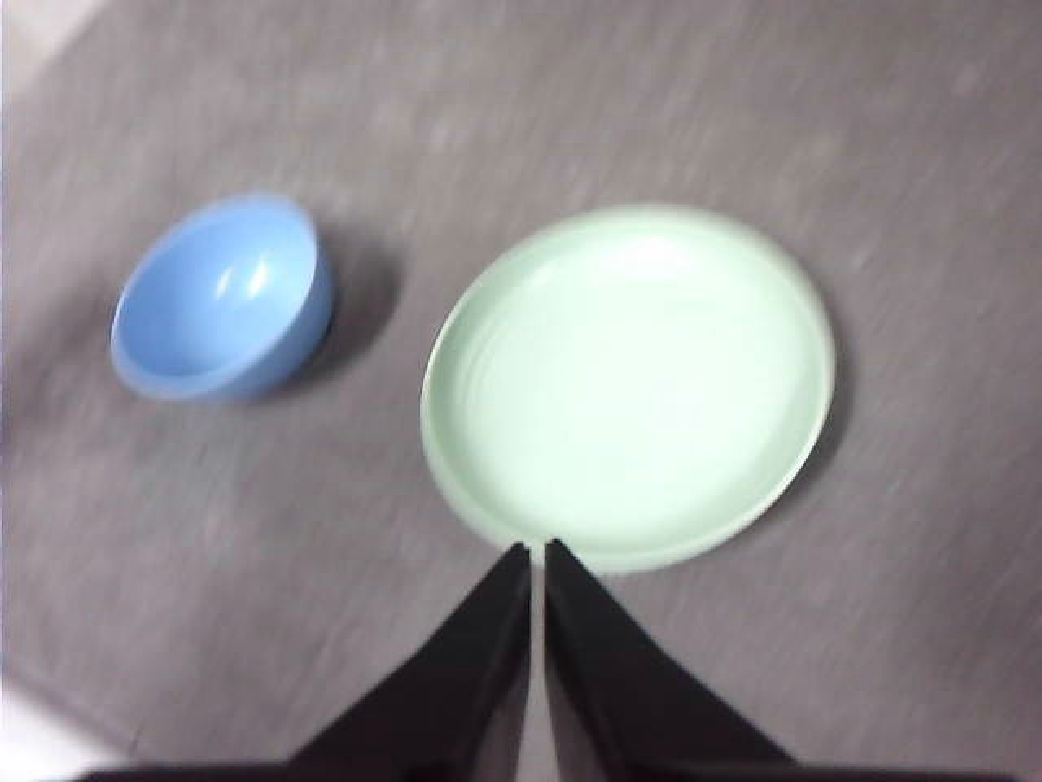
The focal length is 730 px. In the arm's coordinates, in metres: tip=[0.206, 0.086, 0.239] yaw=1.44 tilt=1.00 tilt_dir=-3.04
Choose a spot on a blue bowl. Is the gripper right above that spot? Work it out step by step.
Blue bowl: pixel (222, 297)
Going straight down, the gripper lands at: (712, 751)
Gap right in the picture ≈ -0.279 m
Gap up in the picture ≈ 0.275 m
Picture right, in the arm's axes = (cos(yaw), sin(yaw)) = (cos(1.44), sin(1.44)) = (0.130, 0.991)
Picture up, in the arm's axes = (-sin(yaw), cos(yaw)) = (-0.991, 0.130)
Move = gap right * picture right + gap up * picture up = -0.279 * (0.130, 0.991) + 0.275 * (-0.991, 0.130) = (-0.309, -0.241) m
Goal = tip + move = (0.206, 0.086) + (-0.309, -0.241) = (-0.103, -0.155) m
Distance to move = sqrt((-0.309)^2 + (-0.241)^2) = 0.392 m
Lined up (within 0.02 m)? 0.392 >= 0.02, so no
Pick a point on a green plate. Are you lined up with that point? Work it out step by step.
Green plate: pixel (629, 382)
Going straight down, the gripper lands at: (712, 751)
Gap right in the picture ≈ -0.018 m
Gap up in the picture ≈ 0.170 m
Picture right, in the arm's axes = (cos(yaw), sin(yaw)) = (cos(1.44), sin(1.44)) = (0.130, 0.991)
Picture up, in the arm's axes = (-sin(yaw), cos(yaw)) = (-0.991, 0.130)
Move = gap right * picture right + gap up * picture up = -0.018 * (0.130, 0.991) + 0.170 * (-0.991, 0.130) = (-0.171, 0.004) m
Goal = tip + move = (0.206, 0.086) + (-0.171, 0.004) = (0.035, 0.090) m
Distance to move = sqrt((-0.171)^2 + 0.004^2) = 0.171 m
Lined up (within 0.02 m)? 0.171 >= 0.02, so no
